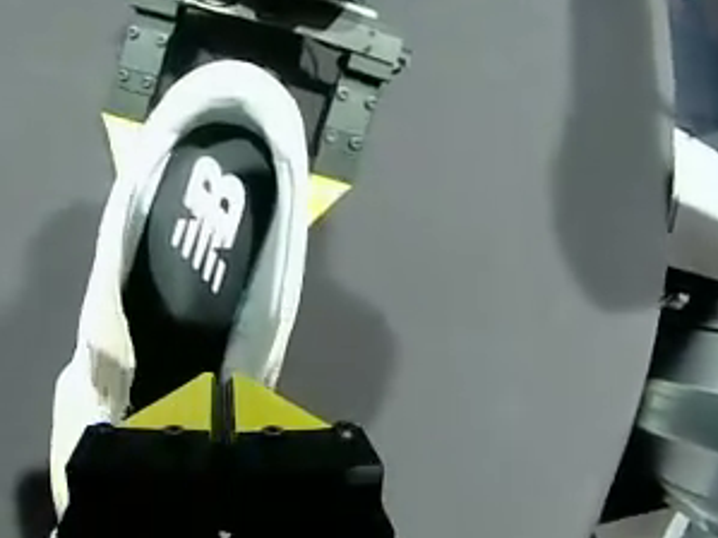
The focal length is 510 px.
### please estimate depth for the spot at (363, 198)
29.6 cm

### please estimate depth for the spot at (164, 27)
19.8 cm

### please estimate depth for the spot at (431, 404)
31.5 cm

### please estimate depth for the spot at (178, 433)
9.2 cm

### please estimate depth for the spot at (13, 262)
23.6 cm

### please estimate depth for the spot at (186, 157)
22.8 cm

### What depth does the camera see the spot at (567, 123) at?
34.1 cm

